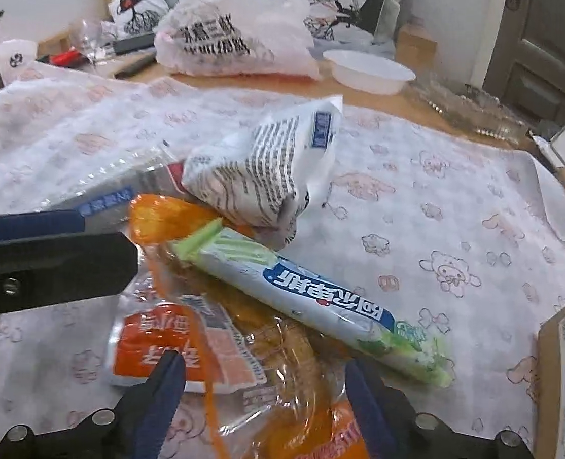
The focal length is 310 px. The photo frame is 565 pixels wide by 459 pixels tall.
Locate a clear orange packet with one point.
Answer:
(304, 431)

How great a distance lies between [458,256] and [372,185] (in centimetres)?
8.7

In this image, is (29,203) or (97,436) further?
(29,203)

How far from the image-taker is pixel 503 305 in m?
0.170

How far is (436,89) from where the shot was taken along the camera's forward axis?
381 mm

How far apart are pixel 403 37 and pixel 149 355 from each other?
3.307ft

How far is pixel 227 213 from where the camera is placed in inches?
7.33

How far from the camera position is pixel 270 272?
13.6 cm

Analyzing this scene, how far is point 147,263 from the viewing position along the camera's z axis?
166 millimetres

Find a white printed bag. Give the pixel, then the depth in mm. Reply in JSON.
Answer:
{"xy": [273, 167], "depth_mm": 148}

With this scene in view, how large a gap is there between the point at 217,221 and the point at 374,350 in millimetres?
98

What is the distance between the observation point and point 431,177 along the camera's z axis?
0.263 m

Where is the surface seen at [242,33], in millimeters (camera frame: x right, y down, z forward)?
(-44, -244, 327)

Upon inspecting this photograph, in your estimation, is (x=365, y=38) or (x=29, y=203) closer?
(x=29, y=203)

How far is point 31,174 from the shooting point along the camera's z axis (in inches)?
9.40

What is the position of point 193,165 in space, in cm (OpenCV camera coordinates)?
(-6.0, -4.5, 20.7)

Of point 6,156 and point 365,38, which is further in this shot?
point 365,38

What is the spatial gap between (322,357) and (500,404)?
113 millimetres

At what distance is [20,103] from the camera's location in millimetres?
297
